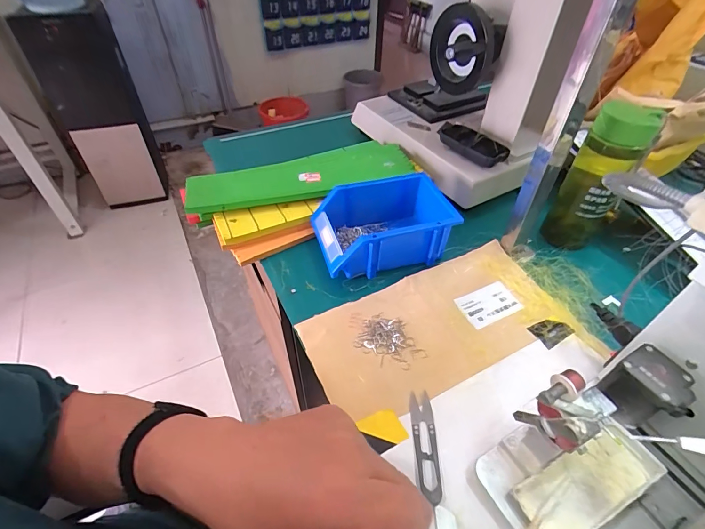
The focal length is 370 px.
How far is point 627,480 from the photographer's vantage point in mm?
316

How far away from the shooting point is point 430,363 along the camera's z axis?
1.387 ft

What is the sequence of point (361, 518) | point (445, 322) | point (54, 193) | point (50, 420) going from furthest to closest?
point (54, 193)
point (445, 322)
point (50, 420)
point (361, 518)

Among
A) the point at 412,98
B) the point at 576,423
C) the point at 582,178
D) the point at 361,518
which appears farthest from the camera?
the point at 412,98

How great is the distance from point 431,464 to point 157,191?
84.32 inches

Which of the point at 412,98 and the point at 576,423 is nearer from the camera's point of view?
the point at 576,423

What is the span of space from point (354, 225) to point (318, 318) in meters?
0.200

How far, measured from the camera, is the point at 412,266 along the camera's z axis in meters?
0.532

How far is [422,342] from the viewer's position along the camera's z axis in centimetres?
44.1

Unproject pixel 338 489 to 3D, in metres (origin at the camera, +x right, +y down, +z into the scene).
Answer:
(-0.007, 0.119, 0.198)

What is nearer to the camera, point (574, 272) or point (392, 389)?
point (392, 389)

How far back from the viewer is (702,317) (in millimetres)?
288

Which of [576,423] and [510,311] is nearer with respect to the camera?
[576,423]

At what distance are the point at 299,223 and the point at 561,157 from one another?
0.356 m

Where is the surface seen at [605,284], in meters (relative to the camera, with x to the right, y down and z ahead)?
(0.352, 0.028, 0.518)

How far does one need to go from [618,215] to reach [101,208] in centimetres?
227.4

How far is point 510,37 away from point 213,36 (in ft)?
7.815

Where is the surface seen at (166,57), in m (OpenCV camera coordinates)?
(-1.091, -1.216, 2.187)

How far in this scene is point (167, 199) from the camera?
2.071 metres

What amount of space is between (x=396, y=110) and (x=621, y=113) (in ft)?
1.422

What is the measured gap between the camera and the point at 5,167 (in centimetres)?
187.0

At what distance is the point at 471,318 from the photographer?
1.548 ft

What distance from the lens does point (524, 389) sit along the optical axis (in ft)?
1.314
